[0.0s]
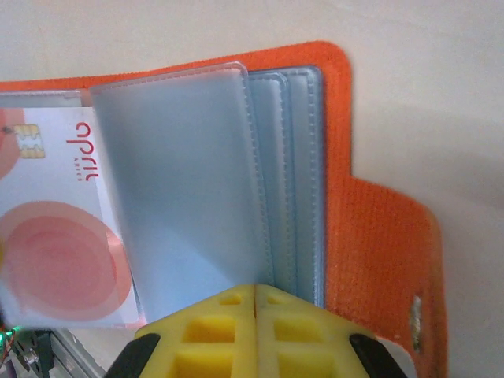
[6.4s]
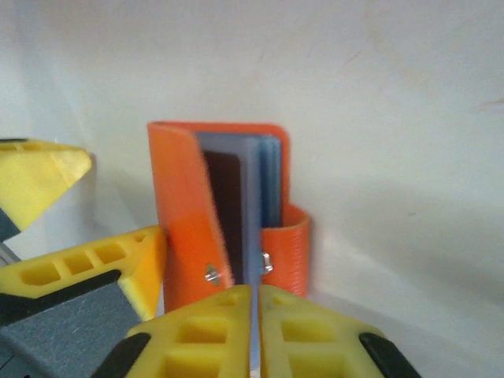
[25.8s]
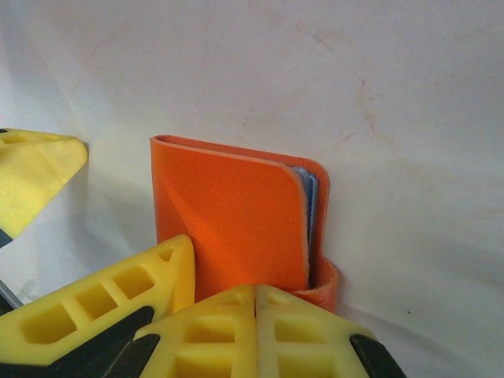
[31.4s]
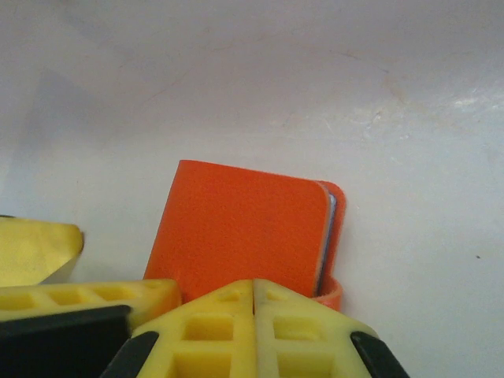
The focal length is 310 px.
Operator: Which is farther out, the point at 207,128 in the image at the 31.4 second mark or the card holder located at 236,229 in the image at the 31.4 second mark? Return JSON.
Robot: {"estimate": "point at 207,128 in the image at the 31.4 second mark"}
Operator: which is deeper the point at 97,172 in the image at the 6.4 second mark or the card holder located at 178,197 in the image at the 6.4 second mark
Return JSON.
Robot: {"estimate": "point at 97,172 in the image at the 6.4 second mark"}
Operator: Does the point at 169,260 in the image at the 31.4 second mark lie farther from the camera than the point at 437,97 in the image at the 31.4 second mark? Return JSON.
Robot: {"estimate": true}
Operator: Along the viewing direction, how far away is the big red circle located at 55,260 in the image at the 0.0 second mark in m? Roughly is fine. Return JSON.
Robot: {"estimate_m": 0.12}
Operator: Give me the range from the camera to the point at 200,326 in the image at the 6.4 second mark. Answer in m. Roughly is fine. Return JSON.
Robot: {"estimate_m": 0.07}
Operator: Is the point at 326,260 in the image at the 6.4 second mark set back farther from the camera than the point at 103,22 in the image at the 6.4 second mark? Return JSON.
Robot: {"estimate": false}
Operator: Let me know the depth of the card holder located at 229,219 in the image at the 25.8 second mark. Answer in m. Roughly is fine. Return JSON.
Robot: {"estimate_m": 0.10}
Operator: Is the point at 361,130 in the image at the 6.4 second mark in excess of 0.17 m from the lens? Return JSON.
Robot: {"estimate": false}
